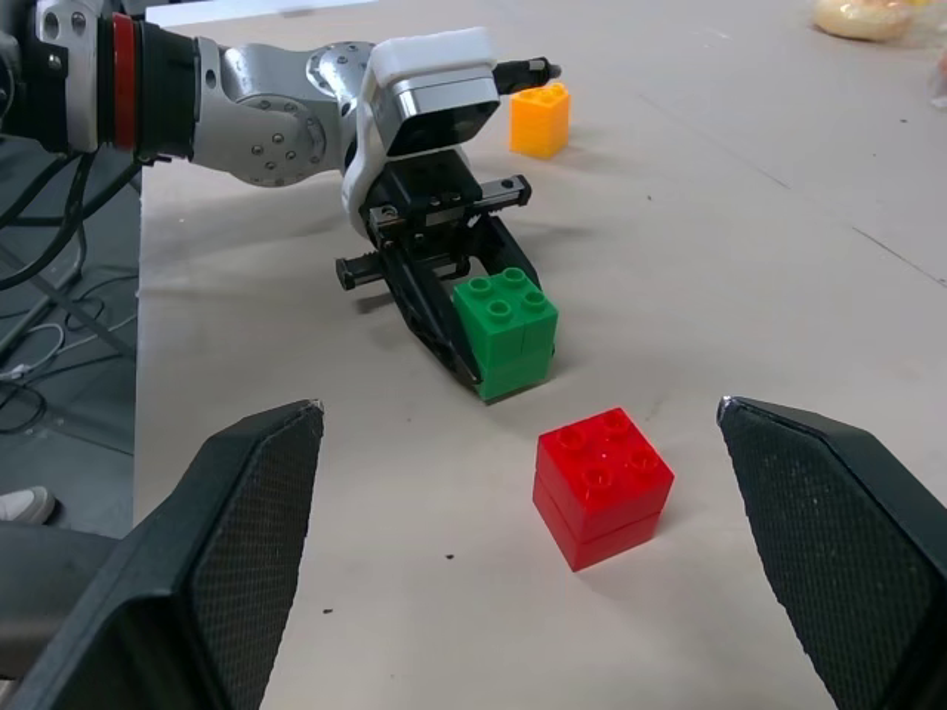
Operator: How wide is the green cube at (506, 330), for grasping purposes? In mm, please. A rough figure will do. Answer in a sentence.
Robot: That'd be about 35mm.
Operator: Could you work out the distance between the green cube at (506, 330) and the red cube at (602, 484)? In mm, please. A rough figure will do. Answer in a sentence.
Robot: My estimate is 71mm.
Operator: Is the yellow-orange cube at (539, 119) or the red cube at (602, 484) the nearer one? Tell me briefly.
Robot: The red cube, I think.
